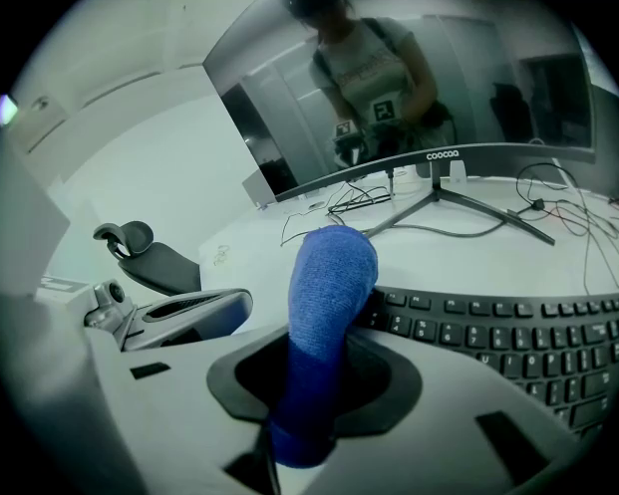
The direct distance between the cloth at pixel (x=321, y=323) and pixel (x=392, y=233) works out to 21.1 cm.
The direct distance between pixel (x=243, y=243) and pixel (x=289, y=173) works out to 38.8 cm.
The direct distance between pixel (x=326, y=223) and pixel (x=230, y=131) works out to 242.4 cm.
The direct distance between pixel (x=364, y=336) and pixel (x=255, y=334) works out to 6.2 cm.
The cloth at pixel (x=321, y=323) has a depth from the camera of 7.5 cm.
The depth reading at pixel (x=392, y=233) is 22.9 cm.
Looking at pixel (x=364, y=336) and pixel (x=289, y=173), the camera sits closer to pixel (x=364, y=336).
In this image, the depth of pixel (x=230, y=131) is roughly 174.0 cm.
